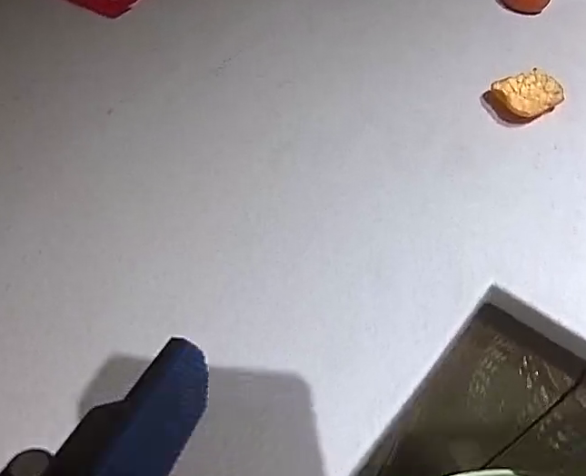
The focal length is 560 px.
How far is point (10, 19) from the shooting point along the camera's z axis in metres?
0.420

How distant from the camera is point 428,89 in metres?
0.338

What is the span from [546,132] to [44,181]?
0.306 metres

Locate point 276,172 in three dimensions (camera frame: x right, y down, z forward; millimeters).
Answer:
(-9, -35, 304)

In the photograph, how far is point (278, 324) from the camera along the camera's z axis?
9.94 inches

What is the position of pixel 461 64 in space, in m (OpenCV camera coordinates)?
(0.110, -0.117, 0.352)

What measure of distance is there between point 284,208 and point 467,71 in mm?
163

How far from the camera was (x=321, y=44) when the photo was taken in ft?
1.206

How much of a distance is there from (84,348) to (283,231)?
115mm

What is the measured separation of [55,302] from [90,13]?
0.852 ft

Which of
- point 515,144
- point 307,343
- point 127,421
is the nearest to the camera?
point 127,421

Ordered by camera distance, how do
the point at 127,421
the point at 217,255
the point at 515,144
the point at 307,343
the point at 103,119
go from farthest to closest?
the point at 103,119 → the point at 515,144 → the point at 217,255 → the point at 307,343 → the point at 127,421

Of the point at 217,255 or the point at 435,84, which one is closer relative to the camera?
the point at 217,255

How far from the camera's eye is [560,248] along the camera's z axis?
0.265m

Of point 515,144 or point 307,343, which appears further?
point 515,144

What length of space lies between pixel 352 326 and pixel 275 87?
0.168 m

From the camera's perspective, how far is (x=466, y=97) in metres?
0.332

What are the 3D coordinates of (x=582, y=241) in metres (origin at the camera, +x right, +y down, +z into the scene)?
(0.151, 0.003, 0.266)

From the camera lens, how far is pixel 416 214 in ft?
0.928

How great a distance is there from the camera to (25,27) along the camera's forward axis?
0.409m

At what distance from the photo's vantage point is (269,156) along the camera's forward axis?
0.311m

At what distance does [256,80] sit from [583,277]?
0.230 metres

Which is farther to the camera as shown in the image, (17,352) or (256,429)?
(17,352)
